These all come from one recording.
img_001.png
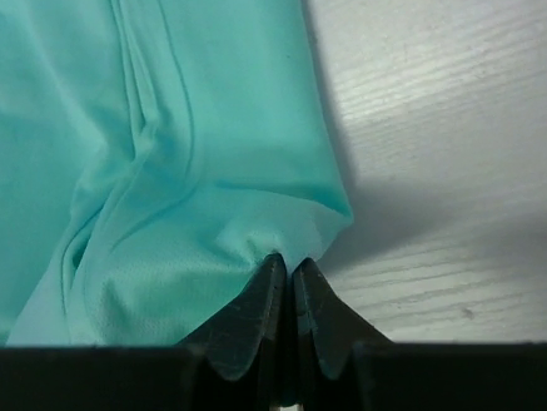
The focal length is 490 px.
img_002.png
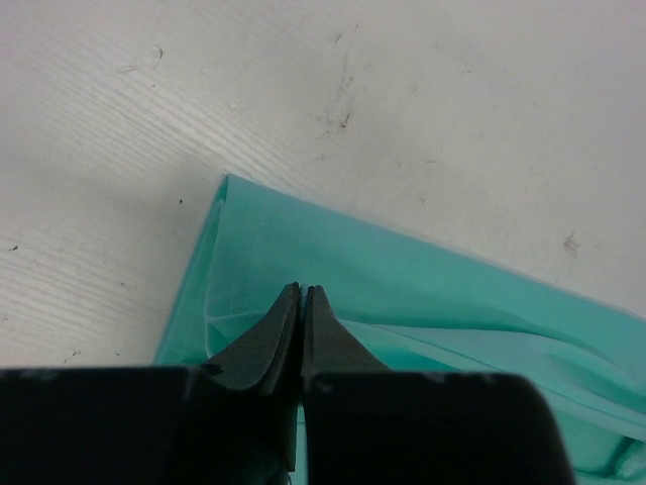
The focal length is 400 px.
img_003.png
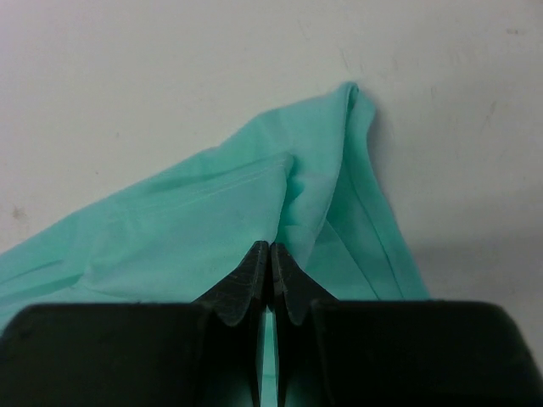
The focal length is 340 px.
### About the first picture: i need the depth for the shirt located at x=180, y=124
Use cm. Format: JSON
{"answer_cm": 22.7}

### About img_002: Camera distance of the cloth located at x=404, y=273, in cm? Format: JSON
{"answer_cm": 23.9}

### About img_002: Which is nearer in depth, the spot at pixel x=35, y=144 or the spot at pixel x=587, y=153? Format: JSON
{"answer": "spot at pixel x=35, y=144"}

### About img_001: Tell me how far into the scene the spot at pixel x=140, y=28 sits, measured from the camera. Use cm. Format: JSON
{"answer_cm": 23.1}

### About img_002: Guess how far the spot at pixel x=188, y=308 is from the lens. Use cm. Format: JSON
{"answer_cm": 20.4}

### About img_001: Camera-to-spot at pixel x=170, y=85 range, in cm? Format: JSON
{"answer_cm": 22.7}

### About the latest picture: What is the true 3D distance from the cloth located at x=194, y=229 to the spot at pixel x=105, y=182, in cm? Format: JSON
{"answer_cm": 11.2}

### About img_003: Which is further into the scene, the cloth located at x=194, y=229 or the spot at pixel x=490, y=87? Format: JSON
{"answer": "cloth located at x=194, y=229"}

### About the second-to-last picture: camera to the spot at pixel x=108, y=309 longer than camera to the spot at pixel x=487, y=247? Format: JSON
{"answer": false}

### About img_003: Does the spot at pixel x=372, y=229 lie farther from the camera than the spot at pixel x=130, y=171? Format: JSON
{"answer": false}

